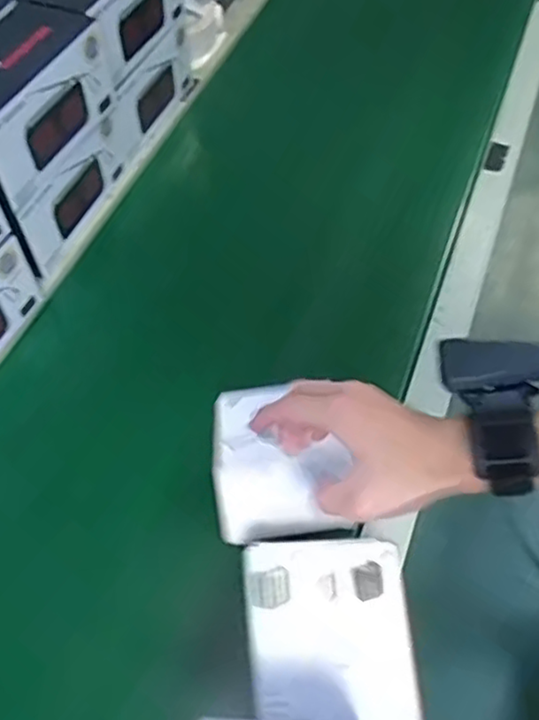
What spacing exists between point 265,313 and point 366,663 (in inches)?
34.39

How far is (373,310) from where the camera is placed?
1.19m

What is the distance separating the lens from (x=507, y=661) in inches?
21.85

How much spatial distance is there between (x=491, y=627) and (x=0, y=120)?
0.60 meters

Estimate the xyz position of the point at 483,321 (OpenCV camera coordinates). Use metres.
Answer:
(0.214, -0.040, 0.692)

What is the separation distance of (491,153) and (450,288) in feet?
0.73

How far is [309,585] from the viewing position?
0.46 metres

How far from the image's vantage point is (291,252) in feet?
3.96

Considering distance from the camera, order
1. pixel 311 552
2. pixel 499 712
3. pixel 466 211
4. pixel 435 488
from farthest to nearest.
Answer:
pixel 466 211 > pixel 499 712 > pixel 311 552 > pixel 435 488

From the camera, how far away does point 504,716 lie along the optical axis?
1.787 feet

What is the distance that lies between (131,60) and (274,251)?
507 mm

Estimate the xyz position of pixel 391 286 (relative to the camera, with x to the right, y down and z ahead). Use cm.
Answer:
(20.5, -12.5, 115.4)

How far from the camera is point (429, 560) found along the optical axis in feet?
1.91

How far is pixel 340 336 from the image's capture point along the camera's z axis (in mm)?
1237

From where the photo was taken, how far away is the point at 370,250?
1132 millimetres

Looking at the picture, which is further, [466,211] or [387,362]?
[387,362]

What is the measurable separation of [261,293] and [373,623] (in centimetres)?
86.0

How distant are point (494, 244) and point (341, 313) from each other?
0.48 metres

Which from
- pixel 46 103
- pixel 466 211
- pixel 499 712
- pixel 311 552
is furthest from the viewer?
pixel 466 211

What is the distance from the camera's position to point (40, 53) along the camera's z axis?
0.64m

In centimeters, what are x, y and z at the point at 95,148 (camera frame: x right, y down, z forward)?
(-19.6, -23.8, 74.4)

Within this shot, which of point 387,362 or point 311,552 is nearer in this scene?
point 311,552

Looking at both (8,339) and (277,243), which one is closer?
(8,339)
